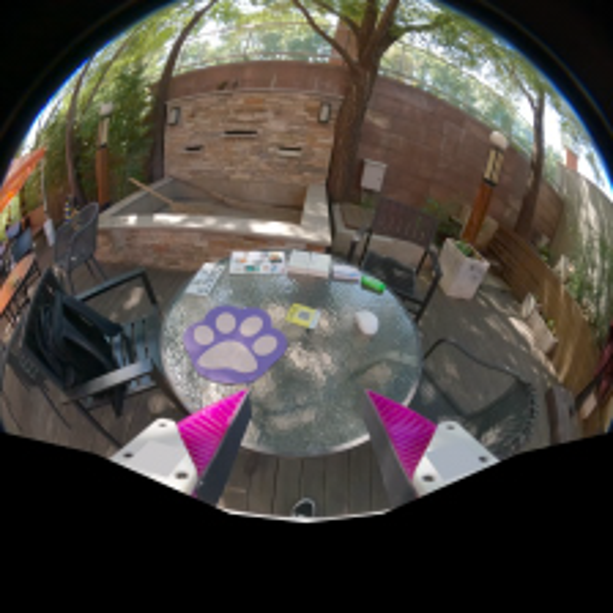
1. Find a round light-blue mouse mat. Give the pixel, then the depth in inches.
Not in this picture
2. In the actual world, the small pale mouse @ <365, 324> is how far from pixel <184, 305> (inches)?
About 21.4 inches
3. Give the pixel coordinates of the purple paw-print mat.
<236, 340>
4. From the camera, how far is pixel <223, 321> (inches)?
About 25.3 inches
5. Tell me how far into the scene pixel <458, 217> sits, measured from the camera. Answer in inches.
About 131.8 inches
